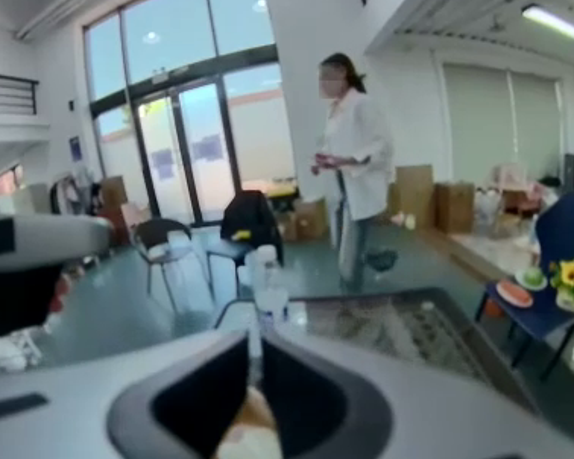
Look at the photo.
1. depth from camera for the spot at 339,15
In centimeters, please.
253.3
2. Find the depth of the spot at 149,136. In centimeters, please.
326.7
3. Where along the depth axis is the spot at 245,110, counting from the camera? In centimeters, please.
320.4
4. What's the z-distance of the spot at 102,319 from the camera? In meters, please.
1.572
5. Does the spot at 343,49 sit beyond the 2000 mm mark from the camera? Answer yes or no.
yes
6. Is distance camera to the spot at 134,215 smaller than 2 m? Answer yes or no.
no
